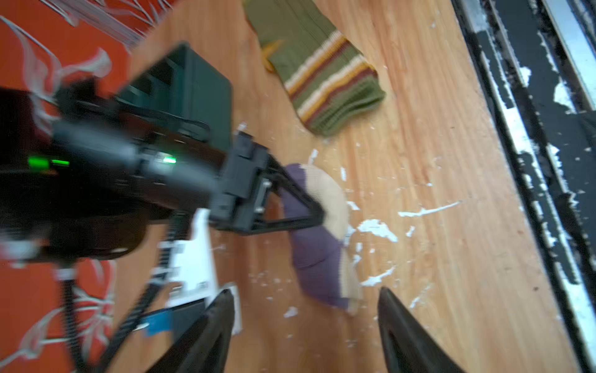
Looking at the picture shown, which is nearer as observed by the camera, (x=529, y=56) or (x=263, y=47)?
(x=529, y=56)

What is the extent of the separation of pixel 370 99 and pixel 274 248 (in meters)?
0.202

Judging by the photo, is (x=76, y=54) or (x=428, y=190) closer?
(x=428, y=190)

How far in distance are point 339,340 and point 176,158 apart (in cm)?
22.6

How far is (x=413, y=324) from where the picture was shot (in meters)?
0.071

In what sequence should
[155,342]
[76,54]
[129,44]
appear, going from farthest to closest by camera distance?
[129,44] > [76,54] > [155,342]

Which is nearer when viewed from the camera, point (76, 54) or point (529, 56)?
point (529, 56)

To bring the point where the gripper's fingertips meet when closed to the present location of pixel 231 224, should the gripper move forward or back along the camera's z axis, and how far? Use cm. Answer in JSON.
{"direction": "forward", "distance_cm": 6.4}

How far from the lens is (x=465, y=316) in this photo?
0.172 metres

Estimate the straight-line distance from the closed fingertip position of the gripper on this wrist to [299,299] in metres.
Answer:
0.172

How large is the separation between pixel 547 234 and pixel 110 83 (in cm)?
88.0

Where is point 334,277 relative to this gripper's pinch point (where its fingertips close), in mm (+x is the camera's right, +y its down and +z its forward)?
(30, 33, 98)

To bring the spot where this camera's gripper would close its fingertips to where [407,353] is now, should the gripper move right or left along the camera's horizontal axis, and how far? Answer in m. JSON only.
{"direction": "right", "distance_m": 0.035}

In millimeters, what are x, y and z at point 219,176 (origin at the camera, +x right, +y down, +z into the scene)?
(-65, -3, 162)

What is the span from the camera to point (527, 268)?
0.518 feet

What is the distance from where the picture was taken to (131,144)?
0.145 m

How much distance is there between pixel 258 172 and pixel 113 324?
56.1 cm

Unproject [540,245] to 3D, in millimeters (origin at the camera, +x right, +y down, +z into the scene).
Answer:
(180, 47, 158)

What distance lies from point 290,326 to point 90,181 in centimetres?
23.5

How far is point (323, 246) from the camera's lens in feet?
0.652

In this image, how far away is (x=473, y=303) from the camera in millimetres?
170

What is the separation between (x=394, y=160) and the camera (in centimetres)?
21.4

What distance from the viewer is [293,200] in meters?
0.205

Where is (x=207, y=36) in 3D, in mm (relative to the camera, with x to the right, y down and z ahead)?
(-191, -267, 417)

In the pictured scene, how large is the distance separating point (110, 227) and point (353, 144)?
0.785 ft

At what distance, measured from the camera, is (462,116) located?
190mm

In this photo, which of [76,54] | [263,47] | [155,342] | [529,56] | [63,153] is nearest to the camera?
[63,153]
